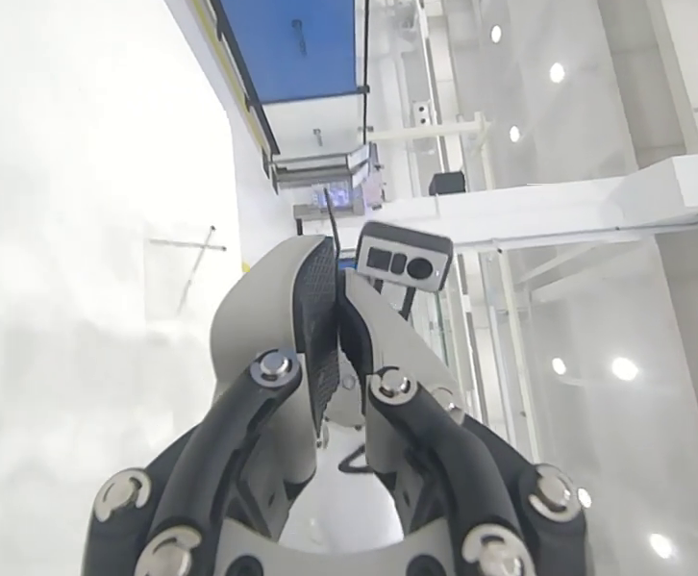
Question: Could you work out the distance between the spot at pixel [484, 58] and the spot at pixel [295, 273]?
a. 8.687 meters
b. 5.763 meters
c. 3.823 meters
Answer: b

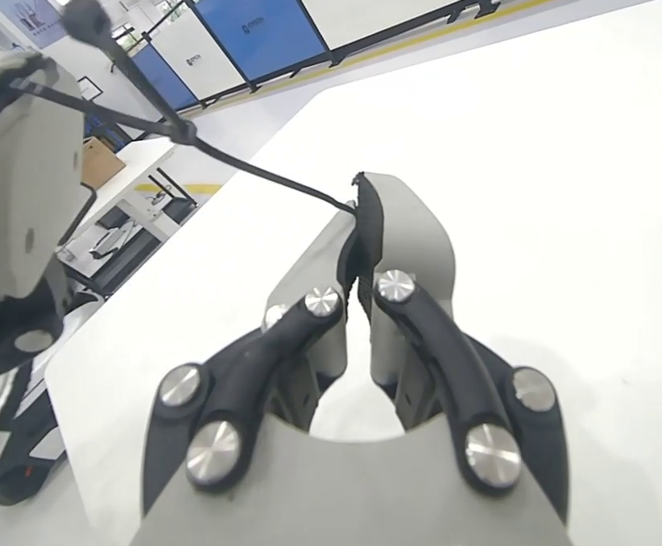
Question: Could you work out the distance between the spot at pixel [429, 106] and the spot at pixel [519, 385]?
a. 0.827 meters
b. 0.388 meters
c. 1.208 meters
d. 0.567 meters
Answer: b

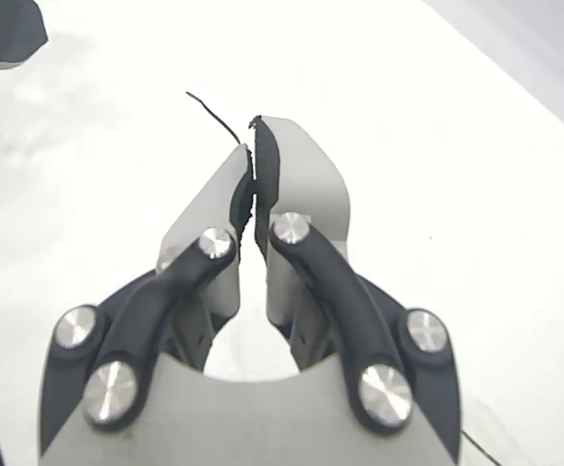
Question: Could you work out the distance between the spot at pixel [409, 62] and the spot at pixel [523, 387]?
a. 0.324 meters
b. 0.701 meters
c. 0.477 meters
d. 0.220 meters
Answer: a

